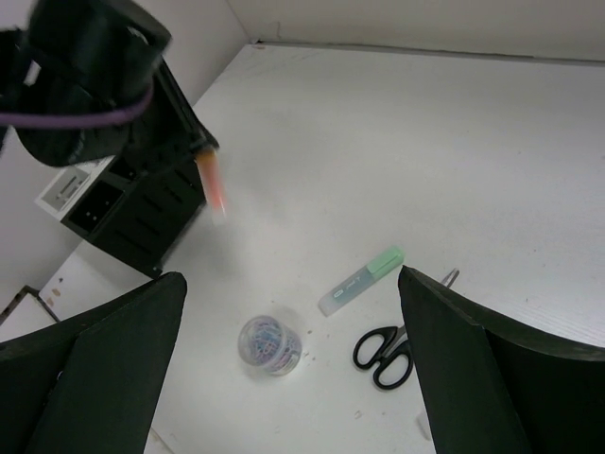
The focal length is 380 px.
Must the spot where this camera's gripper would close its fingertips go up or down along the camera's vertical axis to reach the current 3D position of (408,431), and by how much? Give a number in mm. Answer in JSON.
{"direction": "down", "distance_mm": 179}

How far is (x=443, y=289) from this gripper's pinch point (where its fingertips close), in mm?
59

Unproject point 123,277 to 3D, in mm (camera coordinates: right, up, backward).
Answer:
(-308, -82, -631)

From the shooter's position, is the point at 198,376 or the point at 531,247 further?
the point at 198,376

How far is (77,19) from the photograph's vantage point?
0.217 m

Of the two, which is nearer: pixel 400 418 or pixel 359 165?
pixel 400 418

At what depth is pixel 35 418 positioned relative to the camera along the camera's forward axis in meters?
0.067

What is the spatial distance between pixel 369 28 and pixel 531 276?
52.7 centimetres

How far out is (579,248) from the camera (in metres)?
0.388

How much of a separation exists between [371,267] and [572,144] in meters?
0.286

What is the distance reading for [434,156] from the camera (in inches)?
20.31

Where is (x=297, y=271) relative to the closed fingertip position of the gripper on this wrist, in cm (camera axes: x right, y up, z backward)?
(-0.4, -3.8, -35.7)

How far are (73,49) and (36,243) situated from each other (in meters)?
0.628

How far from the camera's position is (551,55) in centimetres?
53.8

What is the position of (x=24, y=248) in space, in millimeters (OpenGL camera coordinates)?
(-529, -35, -696)

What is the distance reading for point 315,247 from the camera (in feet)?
1.689

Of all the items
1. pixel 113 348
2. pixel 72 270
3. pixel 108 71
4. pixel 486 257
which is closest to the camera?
pixel 113 348

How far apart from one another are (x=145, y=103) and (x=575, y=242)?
43.5 cm

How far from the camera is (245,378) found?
0.457 metres

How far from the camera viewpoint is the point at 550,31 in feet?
1.685

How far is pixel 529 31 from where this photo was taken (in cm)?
52.9

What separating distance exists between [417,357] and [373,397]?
29.8 cm

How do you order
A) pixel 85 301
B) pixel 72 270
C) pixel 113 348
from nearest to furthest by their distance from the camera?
pixel 113 348 → pixel 85 301 → pixel 72 270

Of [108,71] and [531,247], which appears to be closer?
[108,71]

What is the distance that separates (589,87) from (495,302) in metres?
0.321

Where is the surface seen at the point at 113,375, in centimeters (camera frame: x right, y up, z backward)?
(-4.8, -3.7, -9.4)

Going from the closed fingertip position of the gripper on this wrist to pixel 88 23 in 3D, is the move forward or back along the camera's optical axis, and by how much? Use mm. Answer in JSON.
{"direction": "forward", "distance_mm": 69}
